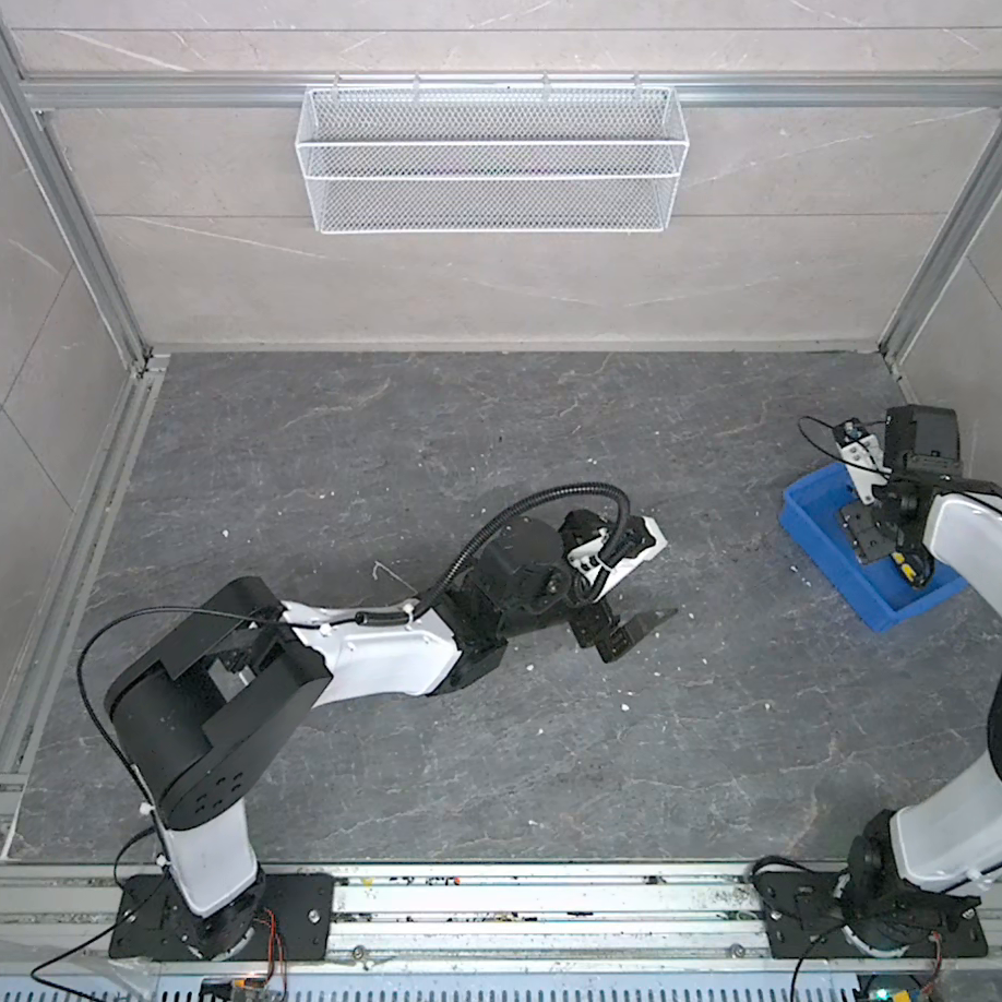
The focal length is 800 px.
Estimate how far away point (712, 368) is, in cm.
121.8
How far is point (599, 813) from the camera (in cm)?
81.1
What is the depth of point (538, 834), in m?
0.800
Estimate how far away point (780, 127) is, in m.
0.996
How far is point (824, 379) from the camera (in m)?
1.203
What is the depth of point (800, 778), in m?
0.836
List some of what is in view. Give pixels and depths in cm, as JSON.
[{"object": "white wire mesh basket", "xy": [362, 173], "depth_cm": 95.9}]
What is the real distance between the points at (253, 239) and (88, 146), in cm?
22.9
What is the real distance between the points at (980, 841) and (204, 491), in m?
0.907
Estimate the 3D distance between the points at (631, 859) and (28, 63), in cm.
109.3
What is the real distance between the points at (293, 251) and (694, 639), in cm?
75.0
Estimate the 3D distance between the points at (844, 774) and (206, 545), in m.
0.782
